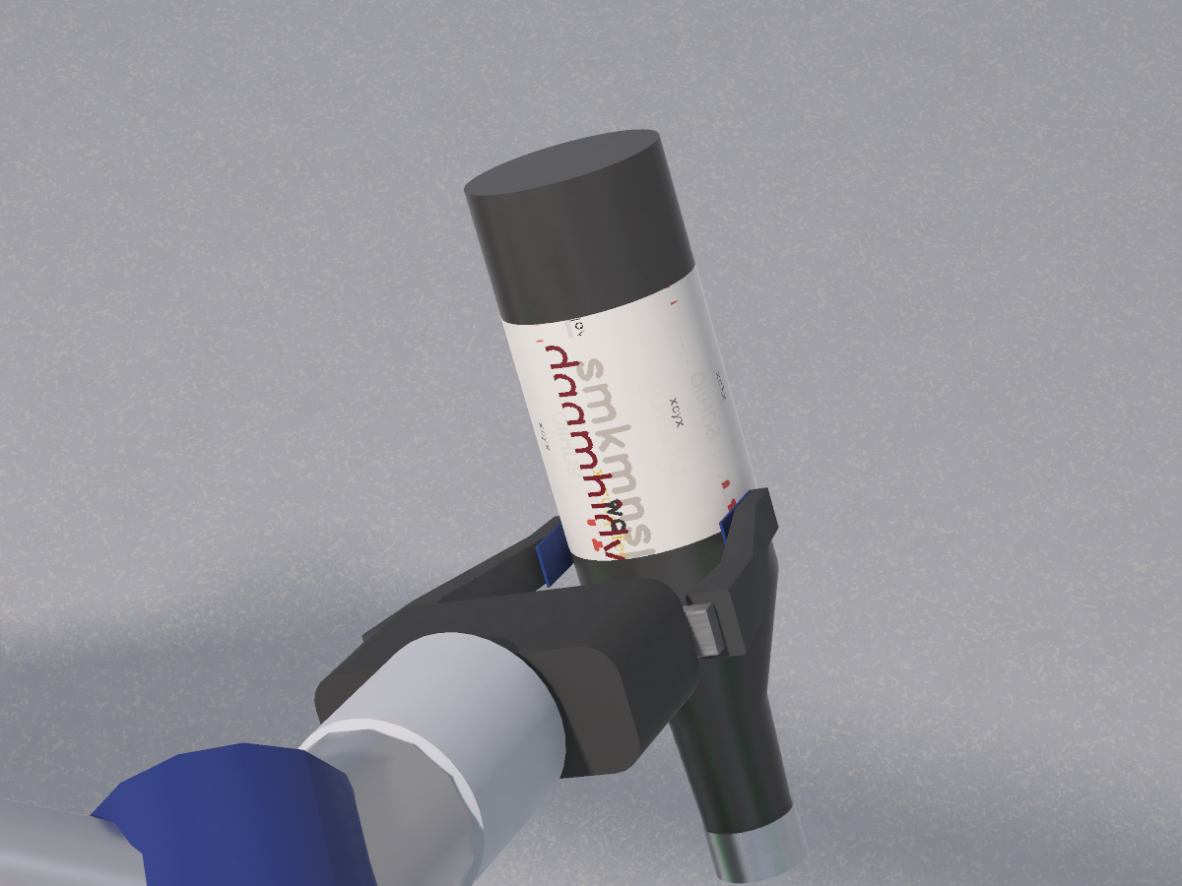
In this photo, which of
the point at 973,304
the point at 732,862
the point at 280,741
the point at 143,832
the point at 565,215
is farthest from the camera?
the point at 973,304

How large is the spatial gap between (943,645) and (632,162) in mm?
1563

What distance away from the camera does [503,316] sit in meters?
0.934

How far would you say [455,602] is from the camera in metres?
0.882

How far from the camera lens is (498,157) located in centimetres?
281.3

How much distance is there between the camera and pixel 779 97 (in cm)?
287.9

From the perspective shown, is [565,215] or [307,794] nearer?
[307,794]

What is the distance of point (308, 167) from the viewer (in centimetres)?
279.6

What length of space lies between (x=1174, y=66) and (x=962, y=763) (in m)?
0.861

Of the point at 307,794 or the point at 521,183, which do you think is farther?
the point at 521,183

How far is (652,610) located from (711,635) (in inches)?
0.88

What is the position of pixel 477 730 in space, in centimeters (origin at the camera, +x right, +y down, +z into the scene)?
(-2.8, 7.2, 79.2)

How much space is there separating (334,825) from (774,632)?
1.721m

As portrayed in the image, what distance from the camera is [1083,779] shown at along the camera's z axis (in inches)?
92.37

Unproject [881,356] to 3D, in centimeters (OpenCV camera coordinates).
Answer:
(24.3, -7.2, 265.0)

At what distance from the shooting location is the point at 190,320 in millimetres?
2659

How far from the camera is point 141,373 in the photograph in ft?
8.575

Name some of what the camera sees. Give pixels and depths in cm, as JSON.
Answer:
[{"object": "bottle", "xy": [640, 437], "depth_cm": 92.3}]
